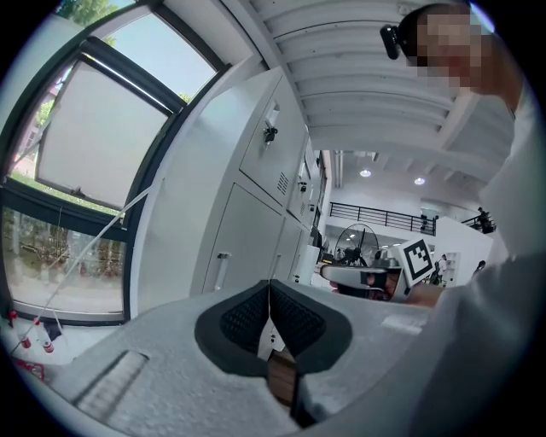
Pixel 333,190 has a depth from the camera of 6.04 metres.
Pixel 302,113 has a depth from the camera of 1.37 metres.
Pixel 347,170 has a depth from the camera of 5.23 metres.
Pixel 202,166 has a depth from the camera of 0.28 metres.
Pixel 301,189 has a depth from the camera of 0.54 metres.
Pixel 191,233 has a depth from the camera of 0.23 metres.
